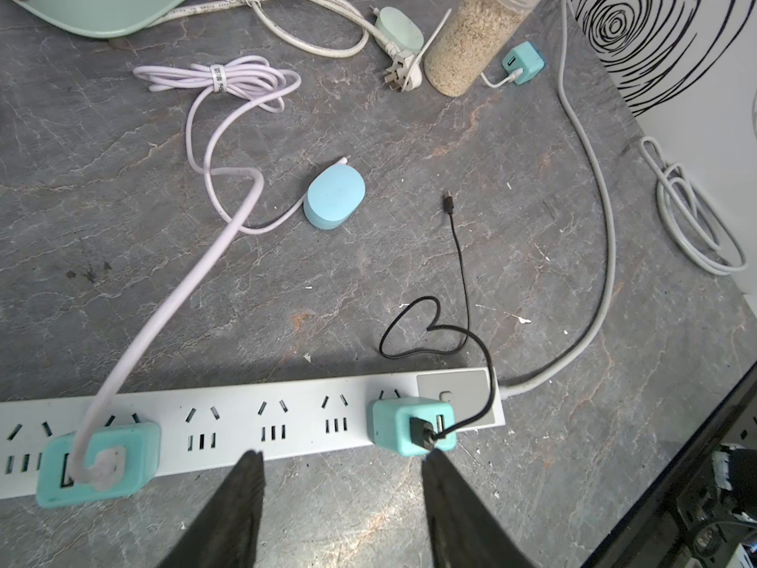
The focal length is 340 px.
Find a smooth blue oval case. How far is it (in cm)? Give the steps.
Position in the image: (335, 199)
Opposite edges: (307, 220), (358, 173)
Span in pixels = √((358 − 307)² + (220 − 173)²) = 69 px
Physical span ≈ 6.2 cm
Depth = focal length × physical span / span in pixels = 340 × 6.2 / 69 = 30.6 cm
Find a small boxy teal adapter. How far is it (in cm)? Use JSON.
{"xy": [395, 424], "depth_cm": 20.0}
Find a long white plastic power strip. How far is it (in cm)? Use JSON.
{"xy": [236, 408], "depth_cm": 21.4}
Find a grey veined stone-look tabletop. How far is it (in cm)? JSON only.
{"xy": [15, 254], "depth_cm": 22.6}
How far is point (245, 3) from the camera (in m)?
0.352
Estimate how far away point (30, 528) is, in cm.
19.0
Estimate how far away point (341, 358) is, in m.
0.276
